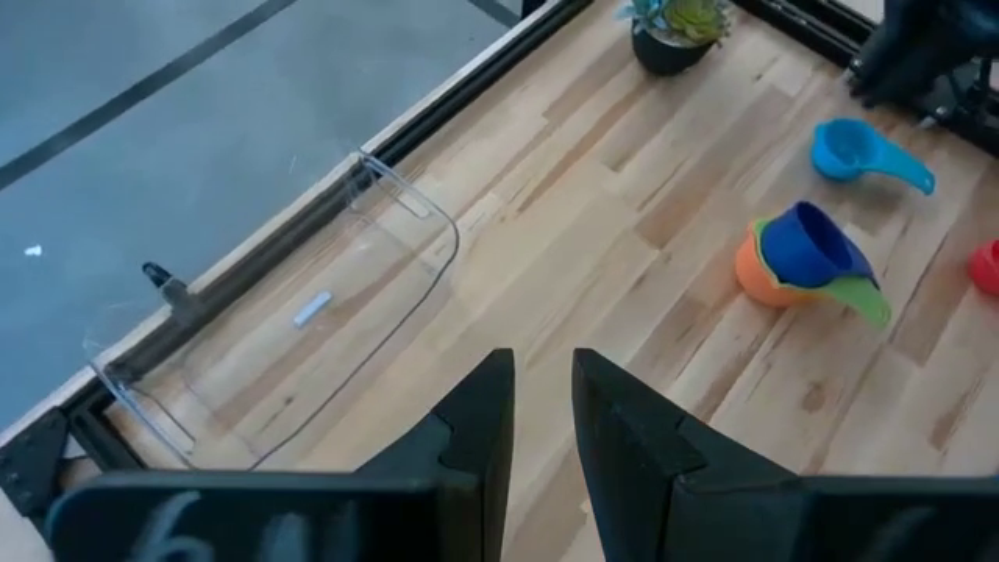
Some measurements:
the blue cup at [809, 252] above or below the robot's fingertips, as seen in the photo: above
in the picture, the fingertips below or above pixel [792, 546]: above
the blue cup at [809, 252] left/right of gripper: right
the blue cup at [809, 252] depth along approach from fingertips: 318 mm
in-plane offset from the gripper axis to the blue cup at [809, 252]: 251 mm to the right; 64 mm down
